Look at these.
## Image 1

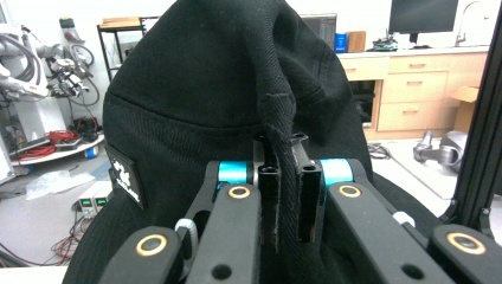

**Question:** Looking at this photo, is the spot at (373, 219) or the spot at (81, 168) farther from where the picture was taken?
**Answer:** spot at (81, 168)

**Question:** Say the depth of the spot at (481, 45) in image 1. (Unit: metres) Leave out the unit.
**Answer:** 2.31

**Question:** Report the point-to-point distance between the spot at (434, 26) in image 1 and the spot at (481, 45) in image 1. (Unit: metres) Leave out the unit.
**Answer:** 0.42

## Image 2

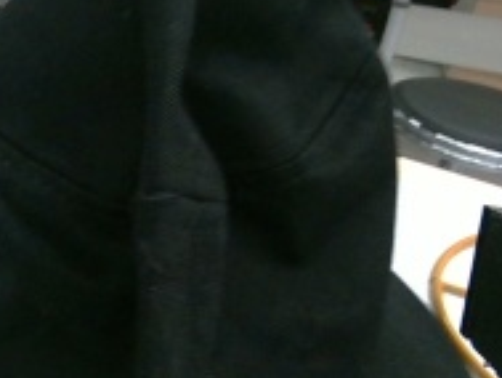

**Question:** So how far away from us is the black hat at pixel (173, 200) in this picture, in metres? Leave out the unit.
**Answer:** 0.10

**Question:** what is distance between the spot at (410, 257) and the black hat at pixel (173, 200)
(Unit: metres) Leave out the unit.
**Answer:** 0.25

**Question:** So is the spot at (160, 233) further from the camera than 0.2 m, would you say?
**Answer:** no

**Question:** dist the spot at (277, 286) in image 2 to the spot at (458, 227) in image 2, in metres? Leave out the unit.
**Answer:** 0.22

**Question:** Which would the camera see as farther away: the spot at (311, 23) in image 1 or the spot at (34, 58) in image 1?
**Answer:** spot at (34, 58) in image 1

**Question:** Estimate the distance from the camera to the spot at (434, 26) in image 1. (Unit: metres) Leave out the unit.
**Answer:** 2.47

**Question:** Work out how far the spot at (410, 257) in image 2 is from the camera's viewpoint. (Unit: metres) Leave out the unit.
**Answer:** 0.32

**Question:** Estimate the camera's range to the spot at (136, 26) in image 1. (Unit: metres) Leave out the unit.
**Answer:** 2.56

